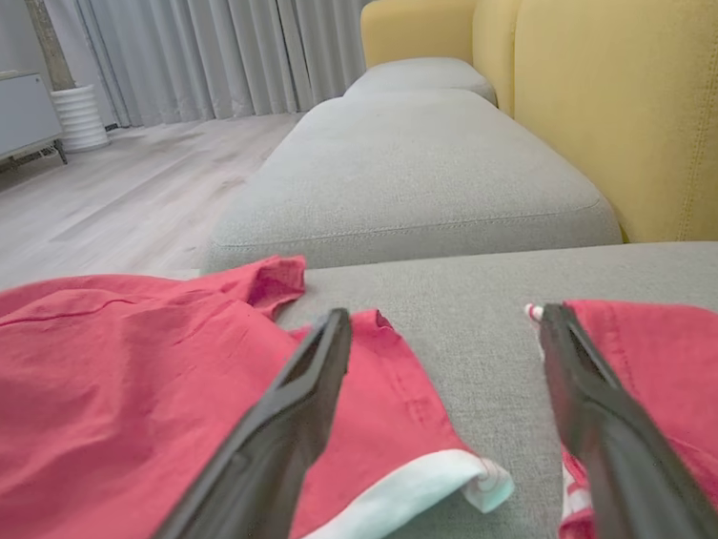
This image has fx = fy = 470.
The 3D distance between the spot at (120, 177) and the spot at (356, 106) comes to 1.65 metres.
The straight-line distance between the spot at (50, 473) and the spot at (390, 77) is 2.03 metres.
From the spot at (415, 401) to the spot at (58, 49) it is 3.67 metres.
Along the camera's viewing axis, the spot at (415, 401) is 0.22 metres out.
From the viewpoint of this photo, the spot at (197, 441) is 0.23 metres away.
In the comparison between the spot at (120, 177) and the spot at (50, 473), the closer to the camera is the spot at (50, 473).
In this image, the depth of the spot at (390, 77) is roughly 2.01 metres.
